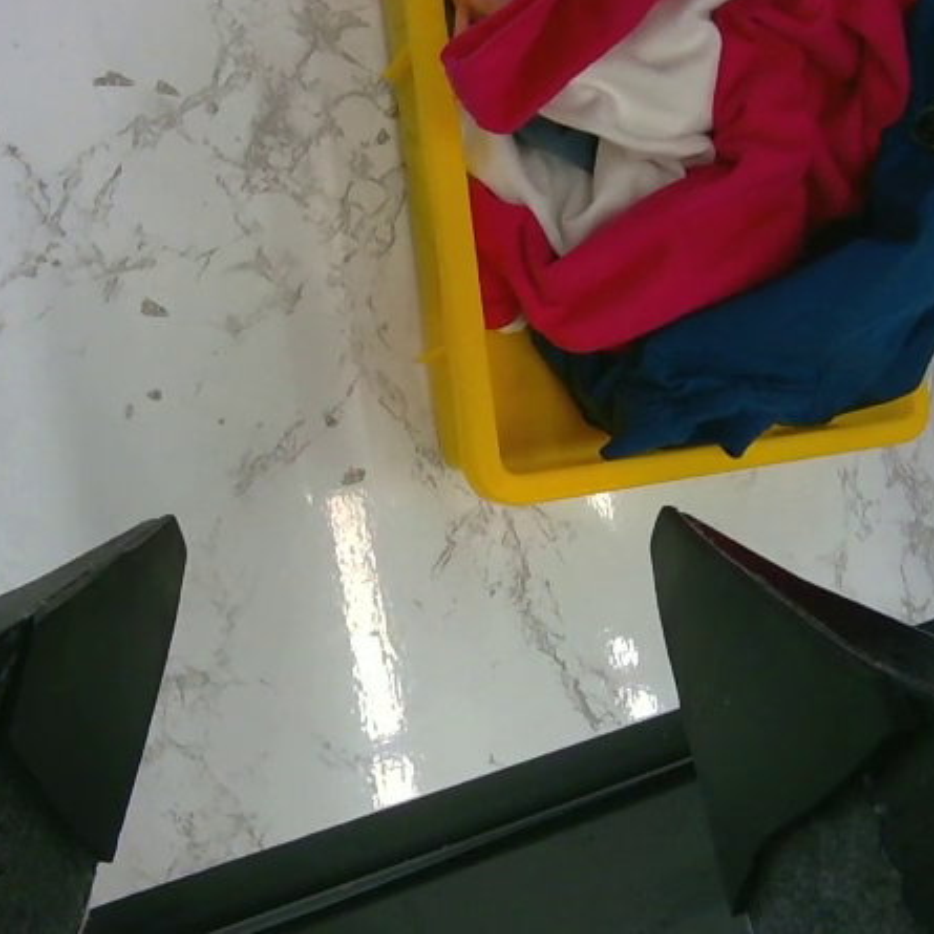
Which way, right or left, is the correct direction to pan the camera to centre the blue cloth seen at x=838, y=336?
Right
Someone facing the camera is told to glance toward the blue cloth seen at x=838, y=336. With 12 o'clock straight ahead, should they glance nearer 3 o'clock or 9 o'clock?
9 o'clock
